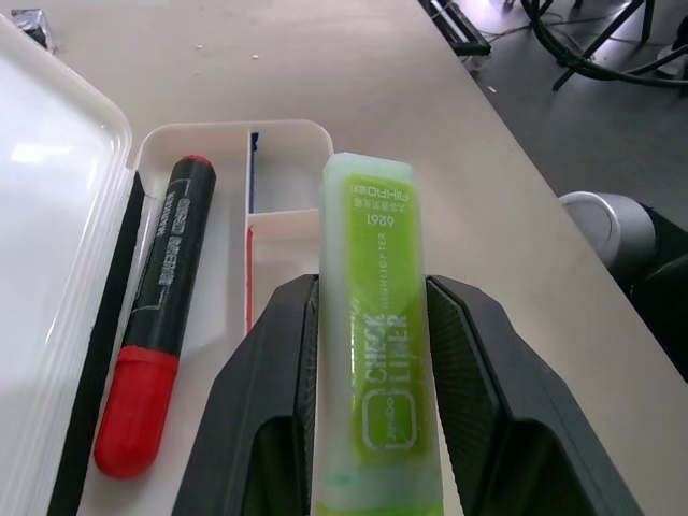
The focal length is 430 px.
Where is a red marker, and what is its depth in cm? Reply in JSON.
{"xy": [127, 443], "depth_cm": 11.8}
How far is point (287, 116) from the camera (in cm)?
22.9
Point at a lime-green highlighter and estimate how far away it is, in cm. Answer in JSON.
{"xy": [376, 456], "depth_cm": 7.9}
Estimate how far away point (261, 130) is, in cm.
20.9
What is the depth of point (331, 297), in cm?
9.2
